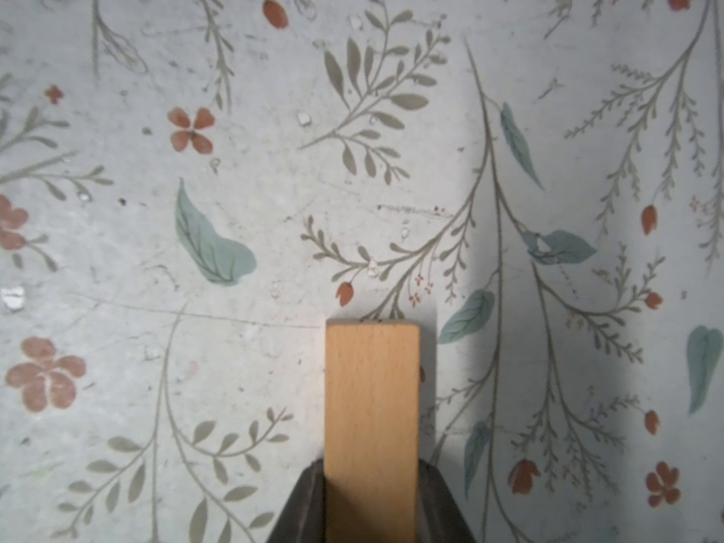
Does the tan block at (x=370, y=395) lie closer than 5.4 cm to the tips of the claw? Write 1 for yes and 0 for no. 1
